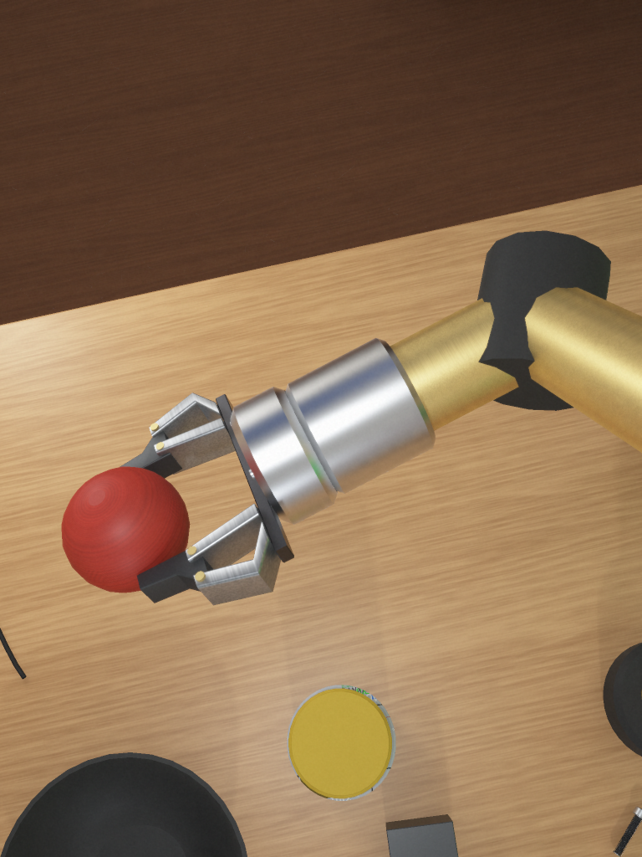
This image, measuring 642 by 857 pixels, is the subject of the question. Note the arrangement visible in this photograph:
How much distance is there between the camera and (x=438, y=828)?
54.1 centimetres

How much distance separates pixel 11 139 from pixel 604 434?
1638mm

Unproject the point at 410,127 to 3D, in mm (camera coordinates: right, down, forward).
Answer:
(187, -632, 1831)

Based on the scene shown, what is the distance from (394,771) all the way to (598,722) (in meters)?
0.143

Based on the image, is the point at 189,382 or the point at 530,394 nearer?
the point at 530,394

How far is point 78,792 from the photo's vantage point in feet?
1.883

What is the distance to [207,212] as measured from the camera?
1795 millimetres

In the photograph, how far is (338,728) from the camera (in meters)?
0.513

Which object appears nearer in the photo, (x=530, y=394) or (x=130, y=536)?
(x=130, y=536)

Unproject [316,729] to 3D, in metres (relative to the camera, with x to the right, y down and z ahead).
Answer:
(-0.003, 0.177, 0.513)

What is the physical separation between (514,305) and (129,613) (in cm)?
38.2

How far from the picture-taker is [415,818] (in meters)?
0.579

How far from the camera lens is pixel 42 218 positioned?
1816 millimetres

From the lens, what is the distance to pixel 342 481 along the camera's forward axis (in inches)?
15.96

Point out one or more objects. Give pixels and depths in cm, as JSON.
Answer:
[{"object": "bolt", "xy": [629, 831], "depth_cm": 56.6}]

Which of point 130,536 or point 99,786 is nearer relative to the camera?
point 130,536

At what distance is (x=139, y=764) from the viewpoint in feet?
1.863

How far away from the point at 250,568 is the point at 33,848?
1.051 ft
